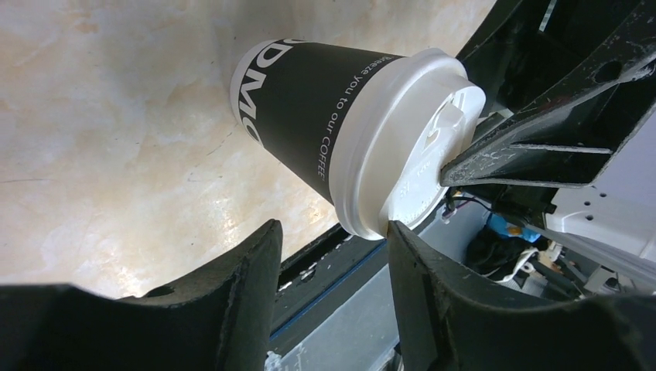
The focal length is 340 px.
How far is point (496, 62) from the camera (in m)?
0.20
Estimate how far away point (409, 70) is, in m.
0.12
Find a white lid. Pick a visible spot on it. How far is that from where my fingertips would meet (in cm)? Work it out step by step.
Where the fingertips would meet: at (333, 229), depth: about 14.9 cm
White lid: at (408, 125), depth: about 12.0 cm
Ahead = object depth - fingertip depth = 12.0 - 14.9 = -2.9 cm
Right of the fingertips: about 2.7 cm
Down from the fingertips: about -4.1 cm
Distance = sqrt(ahead^2 + right^2 + down^2) = sqrt((-2.9)^2 + 2.7^2 + (-4.1)^2) = 5.7 cm
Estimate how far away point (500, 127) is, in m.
0.16
